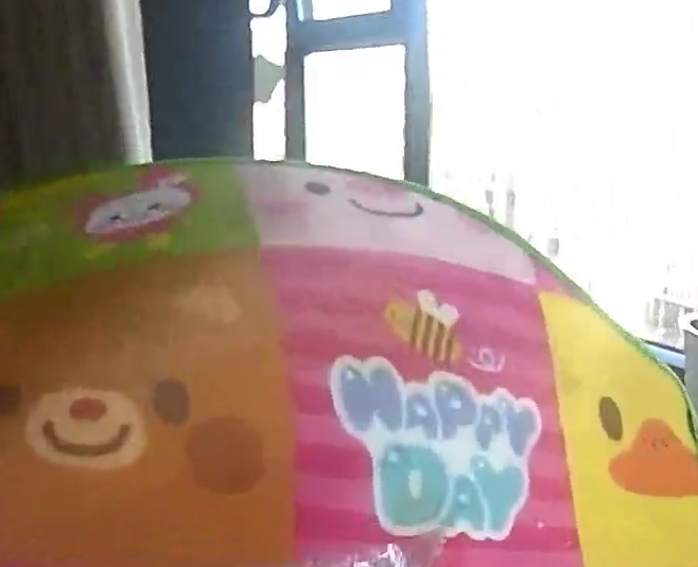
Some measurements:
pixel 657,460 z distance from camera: 502 mm.
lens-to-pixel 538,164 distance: 2449 mm.
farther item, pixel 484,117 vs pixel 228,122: Pixel 484,117.
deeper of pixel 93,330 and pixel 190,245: Pixel 190,245.
